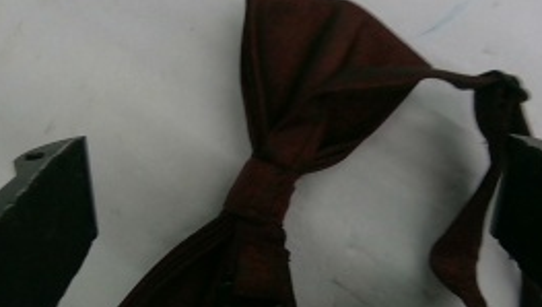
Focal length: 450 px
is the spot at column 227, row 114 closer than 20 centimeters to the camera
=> yes
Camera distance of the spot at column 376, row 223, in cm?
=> roughly 13.4 centimeters
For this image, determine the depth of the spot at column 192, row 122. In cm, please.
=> roughly 13.7 centimeters
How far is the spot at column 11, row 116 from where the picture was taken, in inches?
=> roughly 5.3 inches
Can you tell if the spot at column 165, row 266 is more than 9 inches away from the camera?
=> no
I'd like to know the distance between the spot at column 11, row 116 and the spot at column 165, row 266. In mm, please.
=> roughly 70 millimeters
